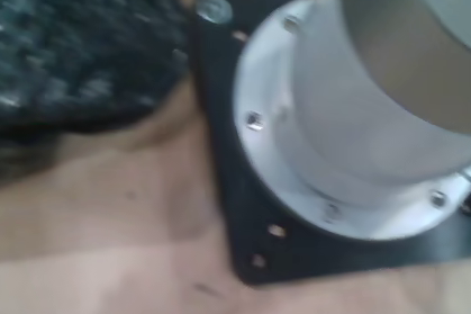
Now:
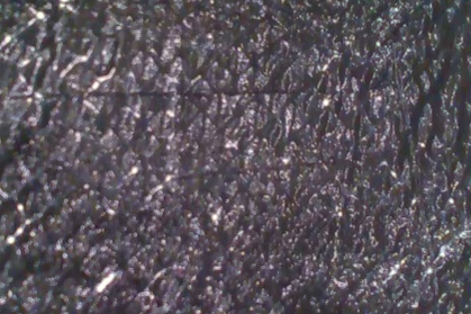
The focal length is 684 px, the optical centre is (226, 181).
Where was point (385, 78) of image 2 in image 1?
out of view
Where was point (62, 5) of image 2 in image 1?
out of view
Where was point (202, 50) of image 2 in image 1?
out of view
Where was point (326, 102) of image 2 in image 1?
out of view
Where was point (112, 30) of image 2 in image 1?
out of view
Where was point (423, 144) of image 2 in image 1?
out of view
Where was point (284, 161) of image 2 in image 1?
out of view
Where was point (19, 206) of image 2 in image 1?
out of view
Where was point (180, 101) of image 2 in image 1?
out of view
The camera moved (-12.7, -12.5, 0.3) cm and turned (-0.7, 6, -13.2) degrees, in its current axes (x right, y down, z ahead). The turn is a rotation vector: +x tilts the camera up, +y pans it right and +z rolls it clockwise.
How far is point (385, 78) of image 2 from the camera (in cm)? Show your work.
In image 1: out of view, so can't triangulate
Estimated depth ≈ 23.3 cm
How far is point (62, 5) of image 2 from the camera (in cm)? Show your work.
In image 1: out of view, so can't triangulate
Estimated depth ≈ 20.0 cm
